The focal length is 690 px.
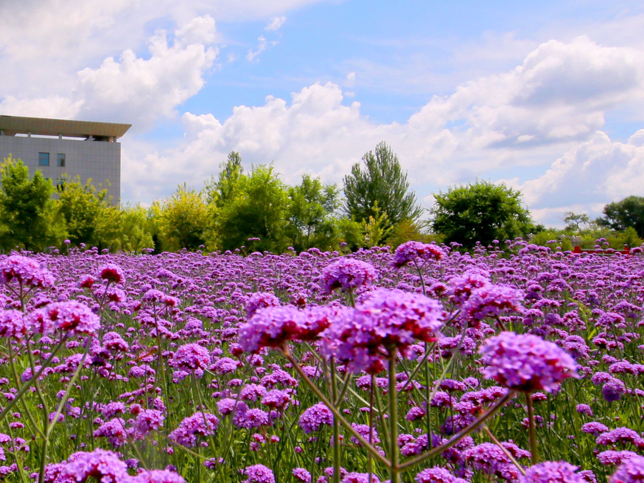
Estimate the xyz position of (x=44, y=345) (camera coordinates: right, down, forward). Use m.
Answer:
(-2.29, 0.89, 5.33)

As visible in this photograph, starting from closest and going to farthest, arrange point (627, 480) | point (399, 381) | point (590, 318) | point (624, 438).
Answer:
point (627, 480) → point (624, 438) → point (399, 381) → point (590, 318)

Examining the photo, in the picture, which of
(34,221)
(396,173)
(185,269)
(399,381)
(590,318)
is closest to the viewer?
(399,381)

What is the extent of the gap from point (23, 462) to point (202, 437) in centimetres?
125

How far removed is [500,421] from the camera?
5771 millimetres

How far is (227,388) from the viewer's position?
5.65 metres

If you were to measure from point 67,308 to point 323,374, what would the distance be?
1.26 meters

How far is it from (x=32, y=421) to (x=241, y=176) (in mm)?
45111

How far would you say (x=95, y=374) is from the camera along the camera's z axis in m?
5.69

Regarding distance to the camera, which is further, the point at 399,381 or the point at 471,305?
the point at 399,381

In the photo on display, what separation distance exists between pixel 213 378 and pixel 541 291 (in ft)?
15.9

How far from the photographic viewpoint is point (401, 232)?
128 feet

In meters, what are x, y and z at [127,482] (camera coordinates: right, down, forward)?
(-0.54, 0.68, 1.84)

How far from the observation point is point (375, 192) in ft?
235

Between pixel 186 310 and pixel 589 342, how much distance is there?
13.2 feet

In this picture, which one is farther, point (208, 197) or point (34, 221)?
point (208, 197)

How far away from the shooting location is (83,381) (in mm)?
5734

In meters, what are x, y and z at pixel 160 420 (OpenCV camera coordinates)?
(-0.97, 1.08, 4.01)

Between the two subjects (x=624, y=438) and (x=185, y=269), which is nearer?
(x=624, y=438)

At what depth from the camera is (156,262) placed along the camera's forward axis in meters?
13.4

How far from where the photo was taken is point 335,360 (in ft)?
7.25

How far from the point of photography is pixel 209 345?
6855 millimetres

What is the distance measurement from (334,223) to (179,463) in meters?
32.6
